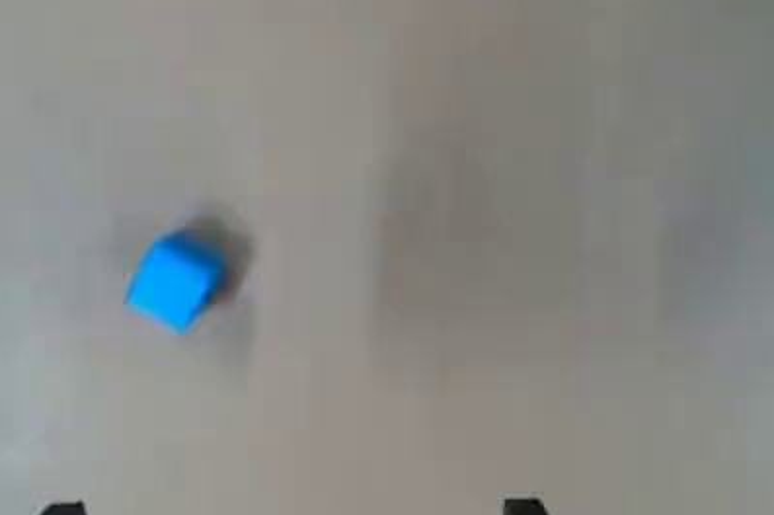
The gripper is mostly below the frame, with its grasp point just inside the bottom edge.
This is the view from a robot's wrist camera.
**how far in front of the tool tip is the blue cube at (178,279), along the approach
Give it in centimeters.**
It's 6.6cm.

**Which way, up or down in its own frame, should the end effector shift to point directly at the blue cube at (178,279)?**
Move the gripper up.

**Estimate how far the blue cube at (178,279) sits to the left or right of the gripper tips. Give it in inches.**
Close to 1.5in left.

